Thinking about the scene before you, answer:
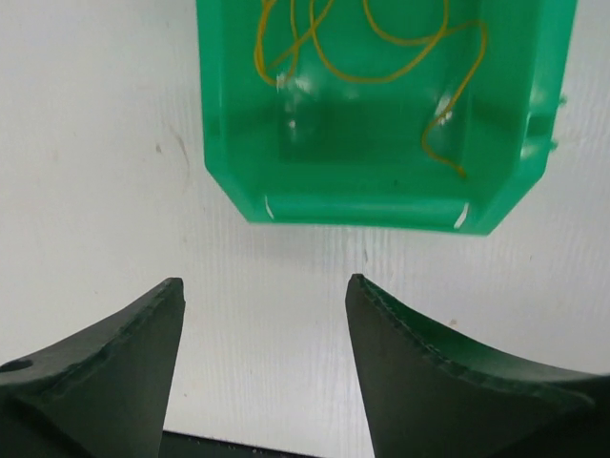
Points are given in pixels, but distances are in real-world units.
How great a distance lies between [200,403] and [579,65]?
0.318 metres

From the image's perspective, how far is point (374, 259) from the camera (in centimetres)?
25.1

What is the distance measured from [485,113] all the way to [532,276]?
10.6 cm

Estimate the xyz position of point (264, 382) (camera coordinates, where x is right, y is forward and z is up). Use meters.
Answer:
(-0.031, 0.296, -0.111)

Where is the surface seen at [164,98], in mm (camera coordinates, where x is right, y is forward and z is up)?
(-84, 236, 78)

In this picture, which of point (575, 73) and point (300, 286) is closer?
point (575, 73)

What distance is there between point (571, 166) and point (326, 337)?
16.8 centimetres

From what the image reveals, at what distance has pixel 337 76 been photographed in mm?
216

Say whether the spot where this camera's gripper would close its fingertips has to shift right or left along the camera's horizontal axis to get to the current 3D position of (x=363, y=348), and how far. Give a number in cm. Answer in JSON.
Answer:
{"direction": "right", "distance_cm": 3.3}

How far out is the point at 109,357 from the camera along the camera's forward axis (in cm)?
7.5

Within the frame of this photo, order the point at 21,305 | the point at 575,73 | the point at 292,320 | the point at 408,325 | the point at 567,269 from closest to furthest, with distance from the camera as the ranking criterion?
the point at 408,325 → the point at 575,73 → the point at 567,269 → the point at 292,320 → the point at 21,305

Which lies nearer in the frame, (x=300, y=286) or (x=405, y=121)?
(x=405, y=121)

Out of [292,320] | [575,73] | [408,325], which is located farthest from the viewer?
[292,320]

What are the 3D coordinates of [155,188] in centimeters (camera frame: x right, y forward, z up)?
(-9.7, 25.6, 2.7)

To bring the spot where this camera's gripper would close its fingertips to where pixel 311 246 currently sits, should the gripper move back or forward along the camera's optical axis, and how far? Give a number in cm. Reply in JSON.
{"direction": "forward", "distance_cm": 10.5}

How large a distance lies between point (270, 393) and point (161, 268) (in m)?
0.122

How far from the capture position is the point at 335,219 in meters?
0.205

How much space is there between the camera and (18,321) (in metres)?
0.316

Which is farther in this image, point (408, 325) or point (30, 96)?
point (30, 96)

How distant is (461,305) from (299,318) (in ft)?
0.328

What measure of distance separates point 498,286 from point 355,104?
0.435 feet

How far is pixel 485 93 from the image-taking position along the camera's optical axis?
0.184 metres

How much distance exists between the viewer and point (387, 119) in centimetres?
22.1

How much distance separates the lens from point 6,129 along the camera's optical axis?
0.258m

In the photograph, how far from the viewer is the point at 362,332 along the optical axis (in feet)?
0.412

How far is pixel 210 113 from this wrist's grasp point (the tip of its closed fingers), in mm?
65

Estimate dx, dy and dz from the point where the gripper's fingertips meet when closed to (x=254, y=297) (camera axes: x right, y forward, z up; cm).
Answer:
(-1.9, 12.4, -2.8)
